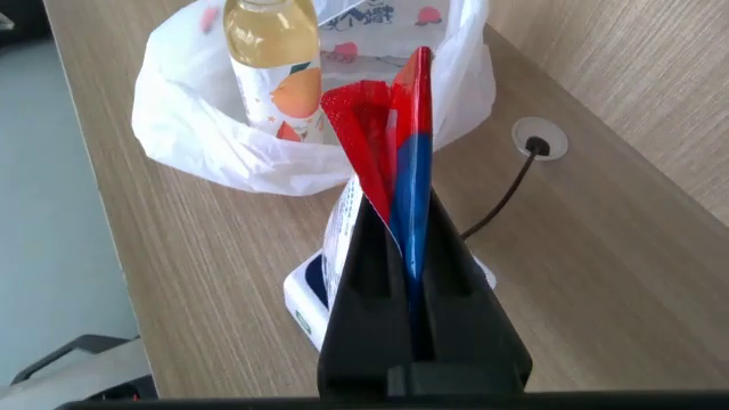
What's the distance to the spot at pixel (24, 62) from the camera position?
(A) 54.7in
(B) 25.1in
(A) 54.7in
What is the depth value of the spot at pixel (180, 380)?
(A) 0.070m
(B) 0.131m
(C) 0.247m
(C) 0.247m
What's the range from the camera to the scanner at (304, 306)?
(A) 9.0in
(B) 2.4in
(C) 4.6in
(A) 9.0in
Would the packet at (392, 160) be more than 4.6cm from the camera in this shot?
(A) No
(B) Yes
(B) Yes
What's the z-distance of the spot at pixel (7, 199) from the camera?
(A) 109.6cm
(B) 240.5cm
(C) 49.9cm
(A) 109.6cm
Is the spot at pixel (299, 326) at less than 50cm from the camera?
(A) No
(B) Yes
(B) Yes
